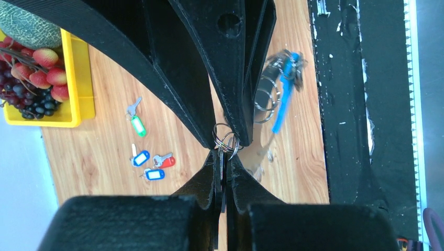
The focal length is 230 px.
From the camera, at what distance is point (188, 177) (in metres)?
0.471

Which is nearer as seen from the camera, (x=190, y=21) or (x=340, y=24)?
(x=190, y=21)

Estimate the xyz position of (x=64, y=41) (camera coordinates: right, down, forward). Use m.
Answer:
(-0.325, -0.173, 0.448)

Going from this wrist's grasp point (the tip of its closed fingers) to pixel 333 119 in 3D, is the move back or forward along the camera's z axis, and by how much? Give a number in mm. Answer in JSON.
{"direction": "forward", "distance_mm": 210}

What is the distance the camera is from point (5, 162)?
56.0 cm

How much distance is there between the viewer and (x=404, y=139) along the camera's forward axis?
0.327 m

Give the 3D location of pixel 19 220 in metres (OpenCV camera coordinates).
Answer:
(-0.529, 0.236, 0.572)

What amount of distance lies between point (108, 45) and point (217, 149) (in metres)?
0.080

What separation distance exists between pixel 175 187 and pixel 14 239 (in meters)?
0.453

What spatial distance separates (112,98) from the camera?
0.509m

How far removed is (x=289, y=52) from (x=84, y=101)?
0.443 meters

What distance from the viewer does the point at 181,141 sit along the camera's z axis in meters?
0.464

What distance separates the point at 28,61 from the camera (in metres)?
0.455

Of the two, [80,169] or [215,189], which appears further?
[80,169]

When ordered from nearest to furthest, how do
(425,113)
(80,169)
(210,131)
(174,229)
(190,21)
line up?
(174,229)
(190,21)
(210,131)
(425,113)
(80,169)

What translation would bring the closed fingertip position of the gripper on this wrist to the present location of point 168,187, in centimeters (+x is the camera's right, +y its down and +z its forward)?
(-12.3, 11.3, 34.3)

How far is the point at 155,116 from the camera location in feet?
1.562

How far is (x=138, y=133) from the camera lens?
19.53 inches

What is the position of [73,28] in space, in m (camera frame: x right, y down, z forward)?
(-0.052, -0.034, 0.076)

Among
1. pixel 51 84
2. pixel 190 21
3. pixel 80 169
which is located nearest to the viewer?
pixel 190 21

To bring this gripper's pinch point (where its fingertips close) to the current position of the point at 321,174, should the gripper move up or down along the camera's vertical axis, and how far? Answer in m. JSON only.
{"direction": "down", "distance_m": 0.062}

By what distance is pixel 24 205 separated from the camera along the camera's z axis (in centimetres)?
58.6

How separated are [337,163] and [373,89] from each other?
0.125 meters

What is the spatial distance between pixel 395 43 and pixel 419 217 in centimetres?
25.9

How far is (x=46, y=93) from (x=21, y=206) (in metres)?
0.306

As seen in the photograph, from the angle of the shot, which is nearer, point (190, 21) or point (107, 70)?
point (190, 21)

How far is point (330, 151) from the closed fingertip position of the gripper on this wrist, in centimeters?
27.9
